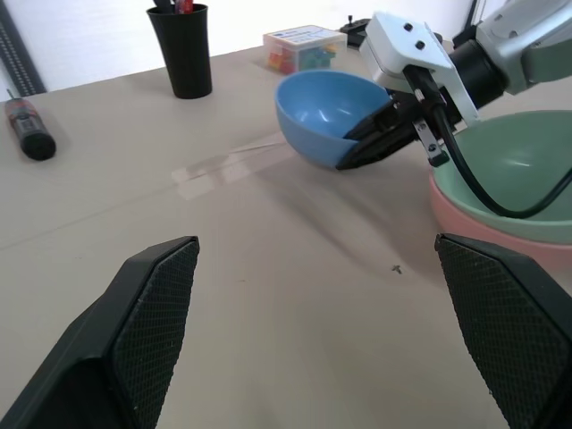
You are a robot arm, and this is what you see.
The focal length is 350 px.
estimated depth of the blue bowl seen at (326, 102)	41.2 cm
camera depth of point (72, 44)	75.2 cm
farther one between point (25, 89) and point (256, 166)	point (25, 89)
point (40, 54) observed depth	73.9 cm
farther from camera (point (493, 349) vs point (524, 51))	point (524, 51)
distance from point (25, 89) to the blue bowl seen at (326, 102)	74.1 cm
